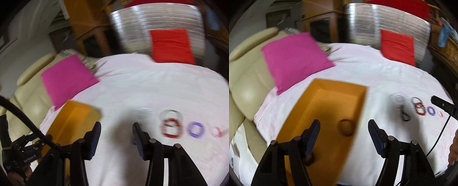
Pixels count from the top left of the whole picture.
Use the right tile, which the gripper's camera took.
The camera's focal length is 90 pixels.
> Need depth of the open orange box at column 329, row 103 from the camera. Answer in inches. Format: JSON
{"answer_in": 11.8}
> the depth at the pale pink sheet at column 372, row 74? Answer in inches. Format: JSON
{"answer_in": 17.0}
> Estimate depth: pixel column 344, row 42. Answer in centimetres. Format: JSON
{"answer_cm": 92.5}
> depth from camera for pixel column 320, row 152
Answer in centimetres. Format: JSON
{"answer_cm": 19.9}
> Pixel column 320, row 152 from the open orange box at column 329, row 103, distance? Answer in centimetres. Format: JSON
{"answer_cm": 16.6}
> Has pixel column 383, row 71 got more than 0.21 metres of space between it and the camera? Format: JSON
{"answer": true}
